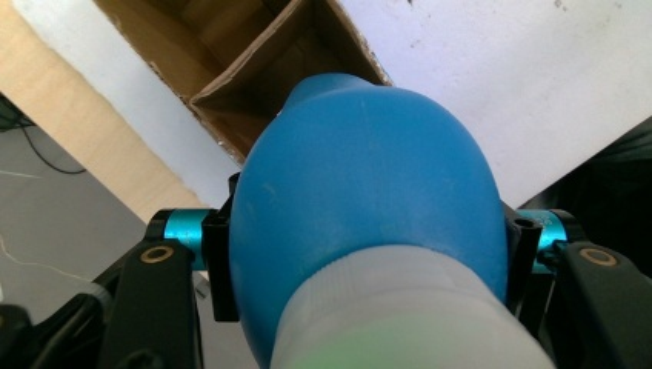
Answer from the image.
- Is the distance from the camera to pixel [578, 93] smaller than the distance from the camera to pixel [368, 60]? (yes/no)
= No.
- Depth of pixel [589, 29] from the viewer, in centimetres? Round it. Number only.
= 33
- Calculate the distance from pixel [578, 93] to pixel [368, 60]. In centimetres, please. Round it. Number only.
= 29
- pixel [16, 89] or pixel [153, 68] nearer to camera
= pixel [153, 68]
